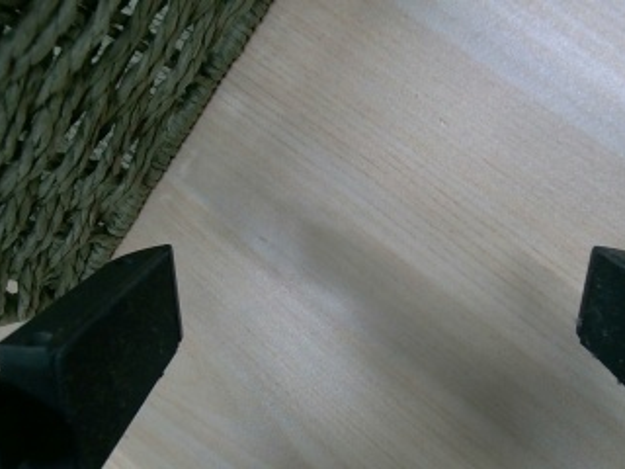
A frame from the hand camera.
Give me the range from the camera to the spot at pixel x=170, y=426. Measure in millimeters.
147
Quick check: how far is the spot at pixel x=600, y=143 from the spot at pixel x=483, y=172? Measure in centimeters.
3
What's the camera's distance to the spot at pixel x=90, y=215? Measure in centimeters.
12
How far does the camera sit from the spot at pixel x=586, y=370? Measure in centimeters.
11
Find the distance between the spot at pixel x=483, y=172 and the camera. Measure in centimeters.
11
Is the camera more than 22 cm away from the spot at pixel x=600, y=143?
No
